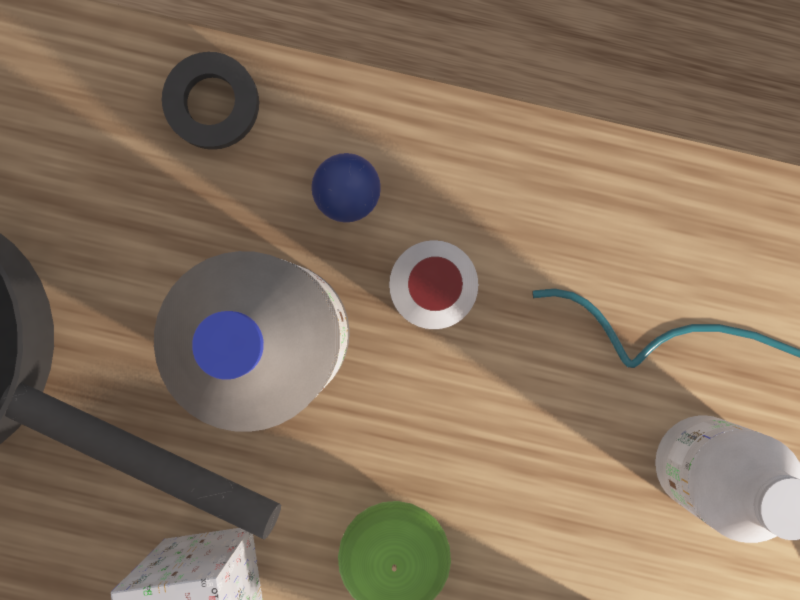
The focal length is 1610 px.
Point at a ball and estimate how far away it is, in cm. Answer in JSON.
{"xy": [346, 187], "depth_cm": 97.2}
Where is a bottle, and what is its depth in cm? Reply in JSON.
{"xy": [433, 284], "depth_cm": 87.9}
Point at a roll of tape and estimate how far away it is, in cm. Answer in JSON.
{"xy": [181, 91], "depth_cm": 99.7}
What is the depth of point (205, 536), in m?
0.995
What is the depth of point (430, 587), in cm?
96.0
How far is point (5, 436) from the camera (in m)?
0.993
